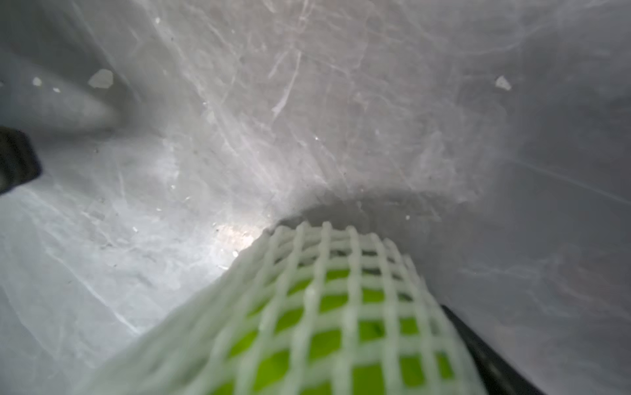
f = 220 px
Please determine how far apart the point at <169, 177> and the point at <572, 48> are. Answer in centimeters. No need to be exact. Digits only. 17
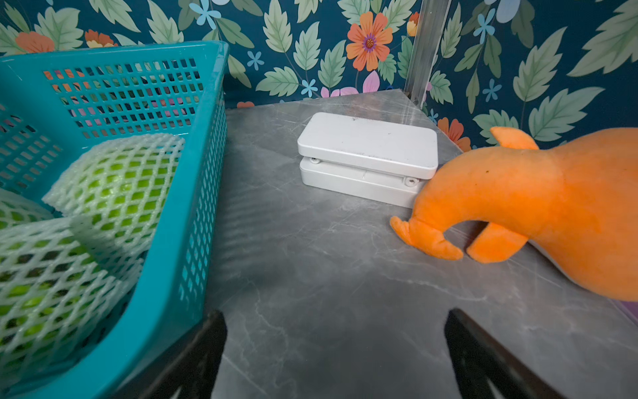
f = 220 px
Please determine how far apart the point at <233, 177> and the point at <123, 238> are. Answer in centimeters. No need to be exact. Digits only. 13
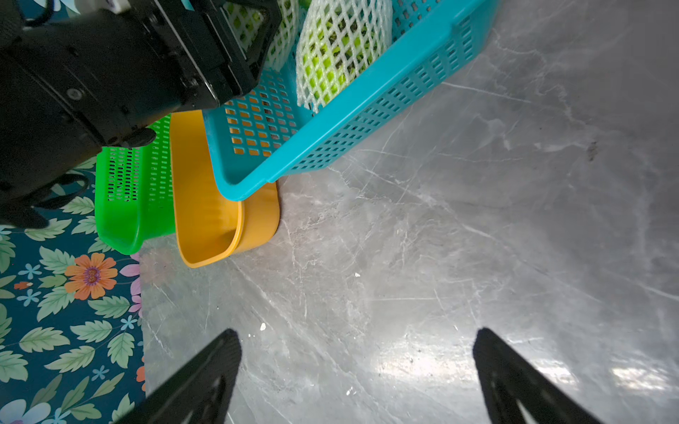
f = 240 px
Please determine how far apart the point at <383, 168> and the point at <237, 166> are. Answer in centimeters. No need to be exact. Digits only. 14
